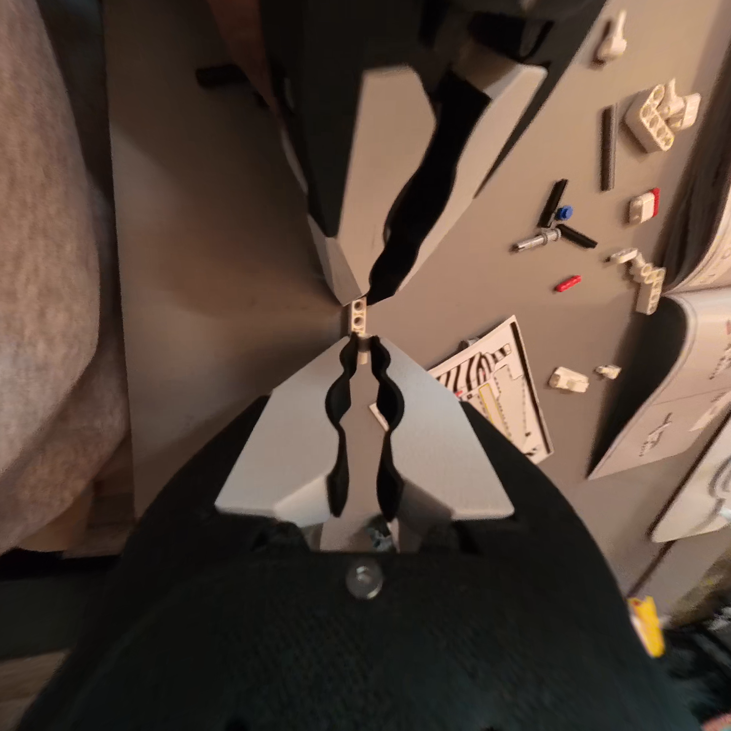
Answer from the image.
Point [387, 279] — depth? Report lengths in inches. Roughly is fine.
5
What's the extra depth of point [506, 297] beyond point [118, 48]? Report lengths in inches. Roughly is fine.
3
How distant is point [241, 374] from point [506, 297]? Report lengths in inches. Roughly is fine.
6
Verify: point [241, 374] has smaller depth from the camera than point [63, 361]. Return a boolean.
False
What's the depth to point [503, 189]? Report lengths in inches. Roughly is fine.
6
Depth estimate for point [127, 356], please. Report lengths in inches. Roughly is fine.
6
